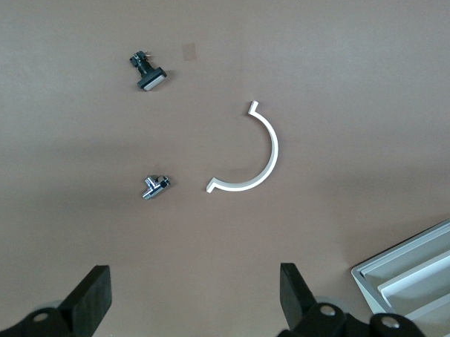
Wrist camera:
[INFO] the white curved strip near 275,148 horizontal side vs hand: Right
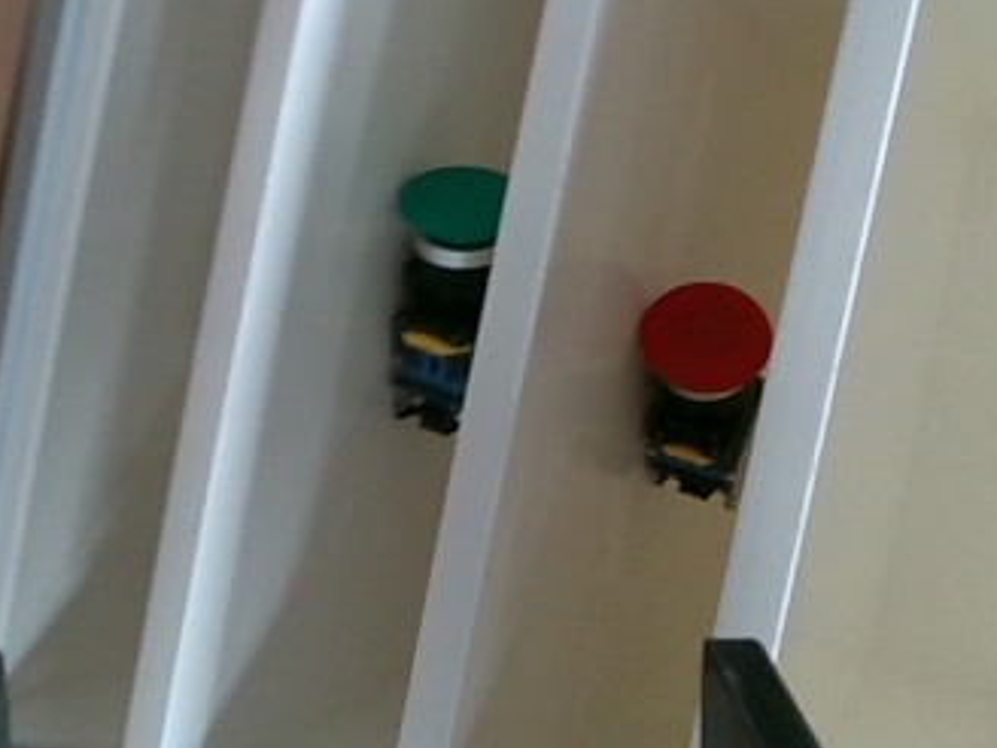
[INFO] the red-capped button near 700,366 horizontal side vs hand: Right
